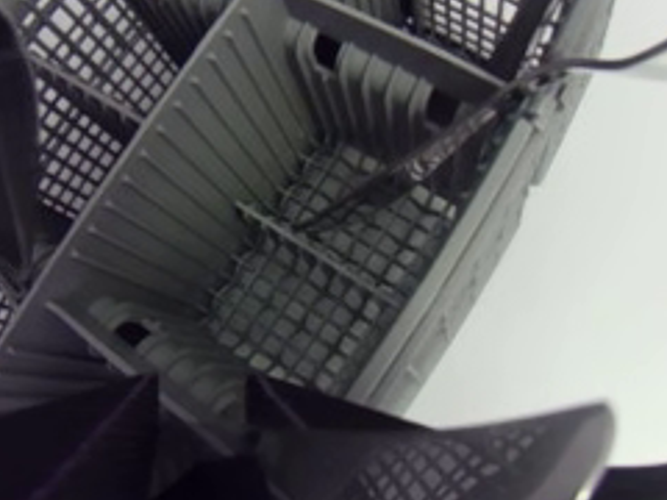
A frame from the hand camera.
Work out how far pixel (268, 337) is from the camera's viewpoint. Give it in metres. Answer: About 0.230 m
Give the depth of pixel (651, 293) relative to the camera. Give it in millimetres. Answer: About 227 mm
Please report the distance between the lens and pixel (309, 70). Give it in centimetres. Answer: About 17.4 cm
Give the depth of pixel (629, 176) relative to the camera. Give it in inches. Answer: About 9.4 in
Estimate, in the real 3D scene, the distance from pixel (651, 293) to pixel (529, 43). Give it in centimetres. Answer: About 11.0 cm
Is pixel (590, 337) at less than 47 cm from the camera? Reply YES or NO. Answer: YES
